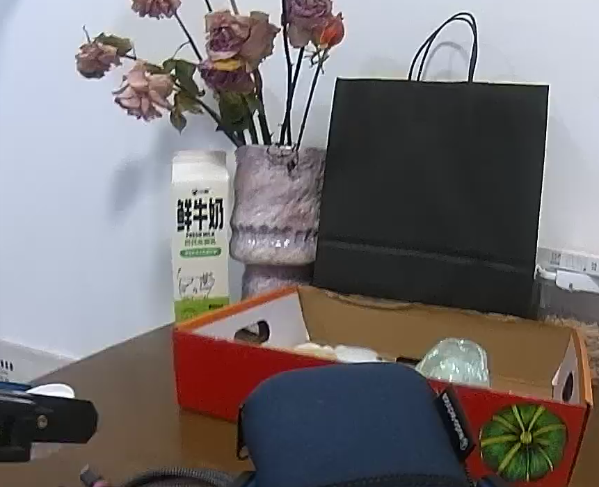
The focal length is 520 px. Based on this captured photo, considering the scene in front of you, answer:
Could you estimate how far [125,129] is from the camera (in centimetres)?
87.9

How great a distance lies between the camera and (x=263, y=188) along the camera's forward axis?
2.046ft

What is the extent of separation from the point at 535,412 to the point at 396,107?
15.30 inches

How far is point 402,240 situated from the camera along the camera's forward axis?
22.49 inches

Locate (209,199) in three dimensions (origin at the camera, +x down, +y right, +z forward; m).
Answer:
(-0.057, -0.111, 0.633)

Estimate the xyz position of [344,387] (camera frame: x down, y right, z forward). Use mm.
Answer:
(41, 12, 142)

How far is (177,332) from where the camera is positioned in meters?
0.414

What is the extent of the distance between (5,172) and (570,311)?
1.136 metres

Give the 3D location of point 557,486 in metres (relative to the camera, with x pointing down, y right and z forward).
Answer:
(0.156, 0.170, 0.282)

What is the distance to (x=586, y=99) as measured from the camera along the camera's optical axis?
569 mm

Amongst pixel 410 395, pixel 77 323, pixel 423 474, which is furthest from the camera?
pixel 77 323

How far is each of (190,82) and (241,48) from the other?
0.489 feet

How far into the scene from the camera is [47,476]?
0.307 metres

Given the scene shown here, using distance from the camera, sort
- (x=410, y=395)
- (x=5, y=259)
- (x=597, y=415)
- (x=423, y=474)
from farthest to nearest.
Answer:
(x=5, y=259) → (x=597, y=415) → (x=410, y=395) → (x=423, y=474)

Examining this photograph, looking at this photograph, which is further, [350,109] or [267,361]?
[350,109]

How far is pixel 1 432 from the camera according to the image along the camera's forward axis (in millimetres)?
128

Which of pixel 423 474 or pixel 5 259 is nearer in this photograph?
pixel 423 474

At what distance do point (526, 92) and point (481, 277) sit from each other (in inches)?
8.22

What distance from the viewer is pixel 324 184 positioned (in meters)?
0.610

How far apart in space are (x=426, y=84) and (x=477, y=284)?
23.4cm

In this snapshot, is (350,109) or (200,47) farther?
(200,47)

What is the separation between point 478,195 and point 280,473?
467mm

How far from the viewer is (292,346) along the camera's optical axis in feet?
1.895
